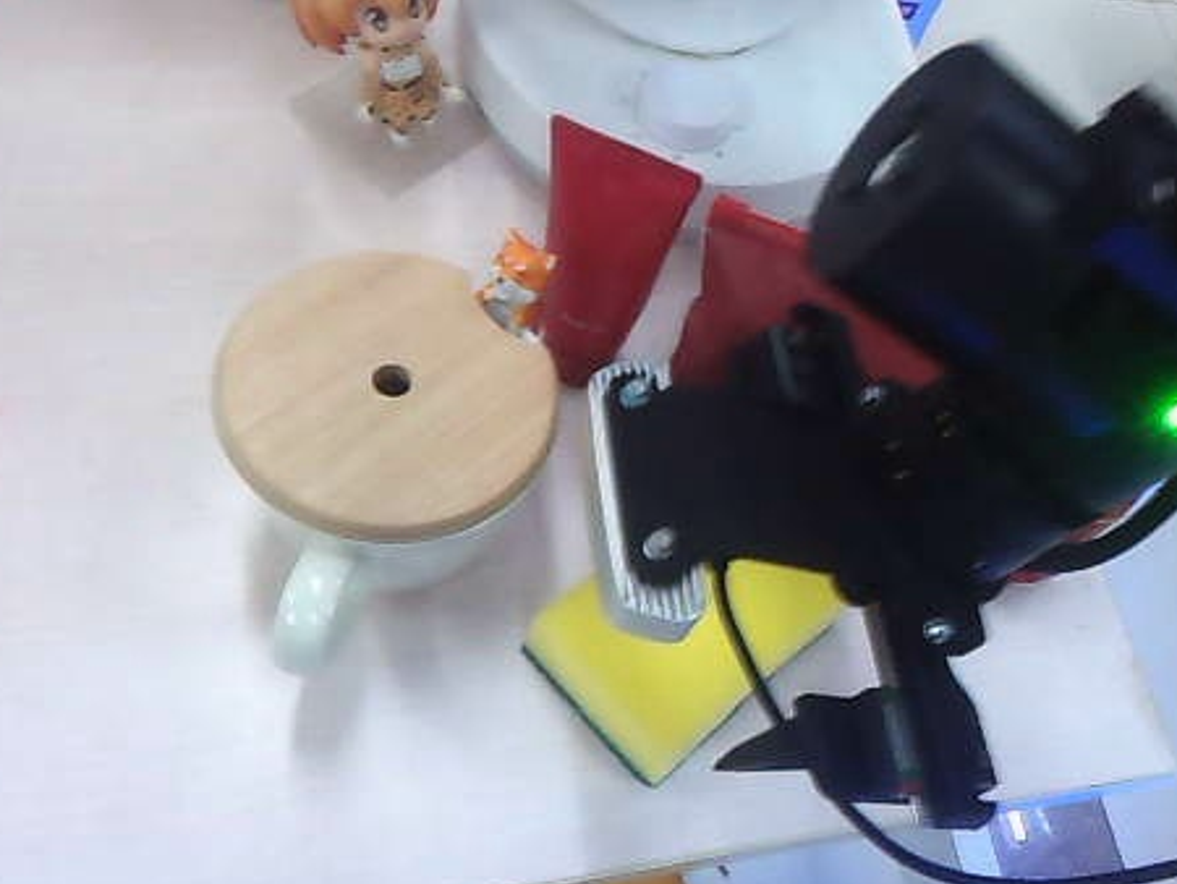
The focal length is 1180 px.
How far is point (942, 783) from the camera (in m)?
0.31
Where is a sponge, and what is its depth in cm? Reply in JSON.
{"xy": [647, 694], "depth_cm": 40.2}
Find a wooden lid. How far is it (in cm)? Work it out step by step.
Location: (380, 411)
Edges: (272, 292), (492, 512)
Span in pixels = √((492 - 272)² + (512 - 292)²) = 311 px
Physical span ≈ 10.1 cm
Distance from the camera = focal length × physical span / span in pixels = 1180 × 10.1 / 311 = 38.3 cm
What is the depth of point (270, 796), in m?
0.38
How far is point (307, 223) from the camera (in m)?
0.49
